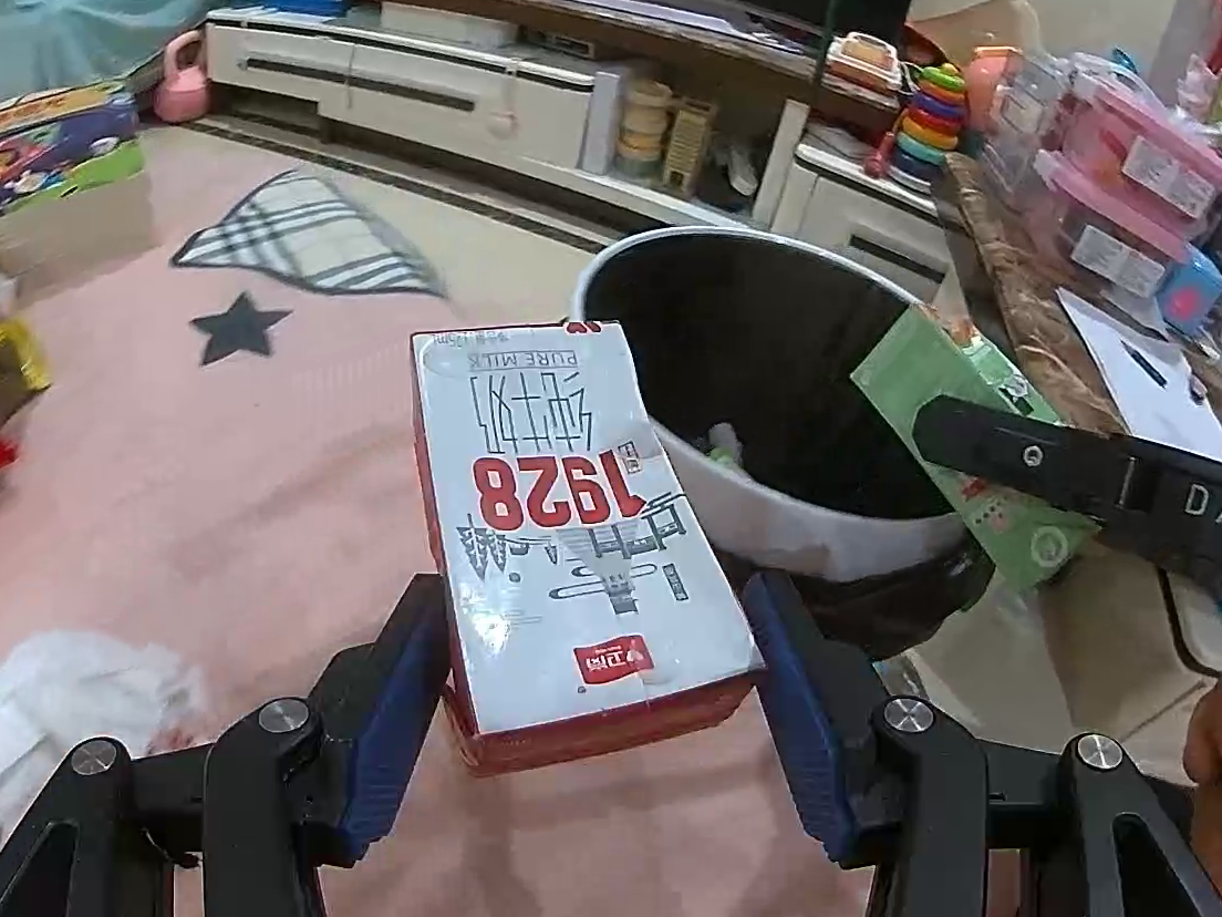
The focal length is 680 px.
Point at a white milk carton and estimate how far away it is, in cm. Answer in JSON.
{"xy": [572, 538], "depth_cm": 11.0}
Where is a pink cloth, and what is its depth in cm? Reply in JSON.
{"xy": [240, 482], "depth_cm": 21.3}
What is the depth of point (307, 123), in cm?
153.7
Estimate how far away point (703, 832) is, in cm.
15.6
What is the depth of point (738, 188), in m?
1.35
